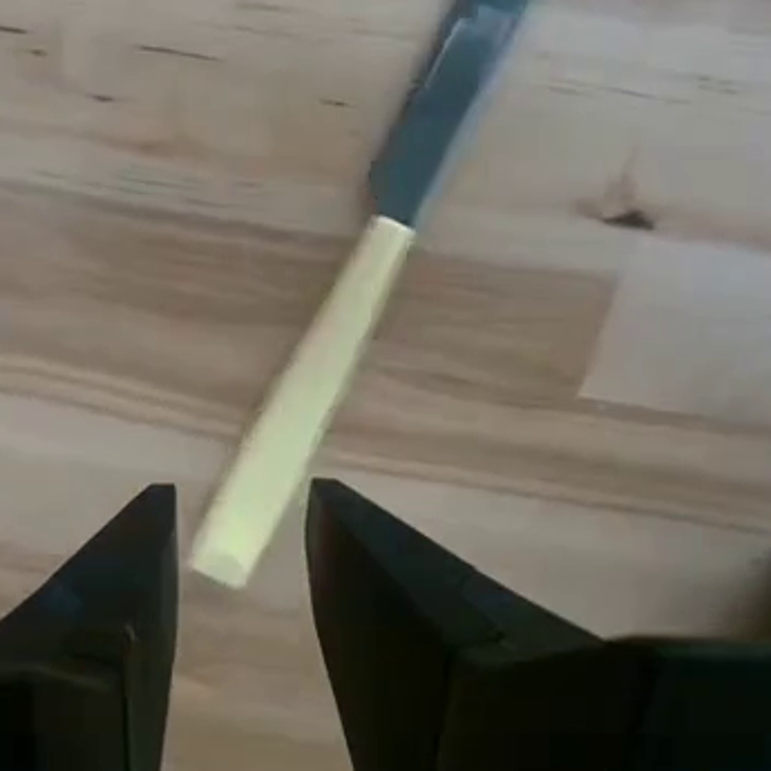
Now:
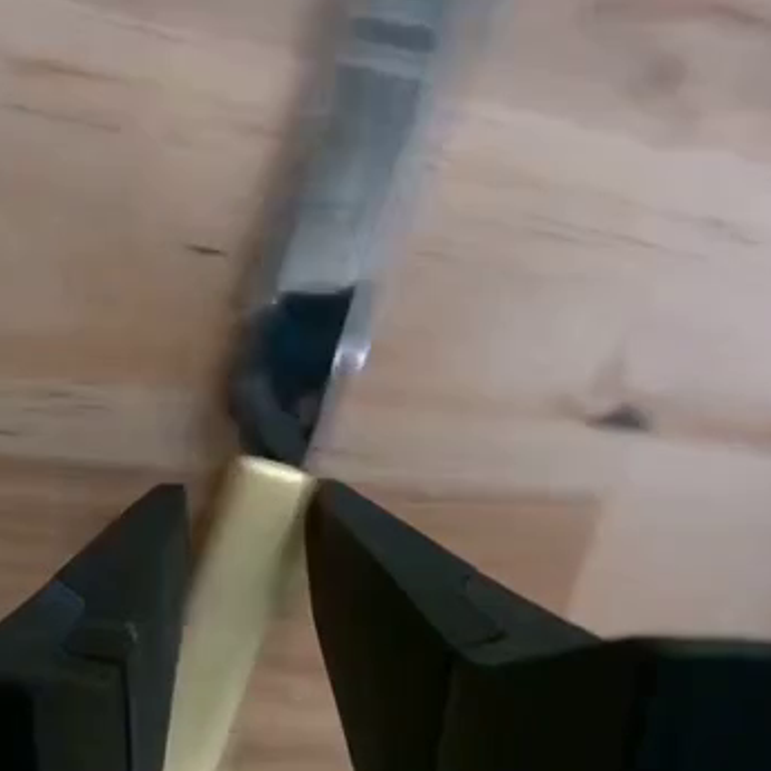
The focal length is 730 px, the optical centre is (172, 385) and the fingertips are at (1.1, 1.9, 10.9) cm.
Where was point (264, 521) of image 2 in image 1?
[378, 261]
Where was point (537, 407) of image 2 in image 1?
[564, 208]
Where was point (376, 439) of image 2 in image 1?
[455, 222]
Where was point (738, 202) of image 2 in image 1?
[718, 61]
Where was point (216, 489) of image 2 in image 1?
[347, 245]
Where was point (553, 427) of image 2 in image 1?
[576, 223]
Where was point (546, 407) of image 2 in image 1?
[571, 209]
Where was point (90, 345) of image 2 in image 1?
[272, 158]
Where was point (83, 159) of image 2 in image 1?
[274, 55]
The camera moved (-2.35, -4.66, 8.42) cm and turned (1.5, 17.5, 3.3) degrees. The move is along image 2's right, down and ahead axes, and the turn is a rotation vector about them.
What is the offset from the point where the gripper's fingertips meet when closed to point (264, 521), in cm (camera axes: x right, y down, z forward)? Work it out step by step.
In image 1: (378, 261)
Lens distortion: small
Without the rotation = (378, 261) rotated by (-1.5, -17.5, -3.3) degrees = (143, 280)
Parallax in y = 280 − 521 = -241 px
Pixels from centre = 280 − 385 = -105 px
Depth = (focal length × move down − pixels from centre × move ahead) ÷ parallax = (730 × (-4.66) − (-105) × 8.42) ÷ (-241) = (-3401.8 − (-884.1)) ÷ (-241) = -2517.7 ÷ (-241) = 10.4 cm
Right of the camera = (x − centre x) × depth ÷ focal length = (264 − 172) × 10.4 ÷ 730 = 1.3 cm
Down from the camera = (y − centre y) × depth ÷ focal length = (521 − 385) × 10.4 ÷ 730 = 1.9 cm
Offset = (right, down, depth) − fingertips = (1.3, 1.9, 10.4) − (1.1, 1.9, 10.9) = (0.2, 0.0, -0.5) cm
Between the fingers? yes
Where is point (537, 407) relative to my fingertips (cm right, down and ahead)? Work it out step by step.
In image 1: (564, 208)
Lens distortion: small
Without the rotation = (564, 208) rotated by (-1.5, -17.5, -3.3) degrees = (300, 231)
Parallax in x = 300 − 537 = -237 px
Pixels from centre = 300 − 172 = 128 px
Depth = (focal length × move right − pixels from centre × move ahead) ÷ parallax = (730 × (-2.35) − 128 × 8.42) ÷ (-237) = (-1715.5 − 1077.76) ÷ (-237) = -2793.26 ÷ (-237) = 11.8 cm
Right of the camera = (x − centre x) × depth ÷ focal length = (537 − 172) × 11.8 ÷ 730 = 5.9 cm
Down from the camera = (y − centre y) × depth ÷ focal length = (407 − 385) × 11.8 ÷ 730 = 0.4 cm
Offset = (right, down, depth) − fingertips = (5.9, 0.4, 11.8) − (1.1, 1.9, 10.9) = (4.8, -1.5, 0.9) cm
Between the fingers? maybe
